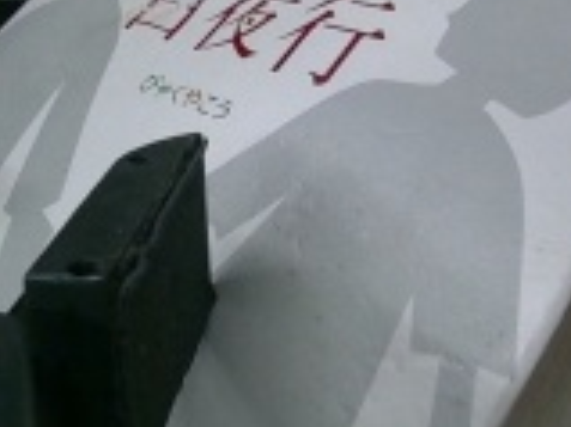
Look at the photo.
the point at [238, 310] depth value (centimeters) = 9
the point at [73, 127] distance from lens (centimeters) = 13
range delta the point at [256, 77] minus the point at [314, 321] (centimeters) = 3
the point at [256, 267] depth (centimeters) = 9
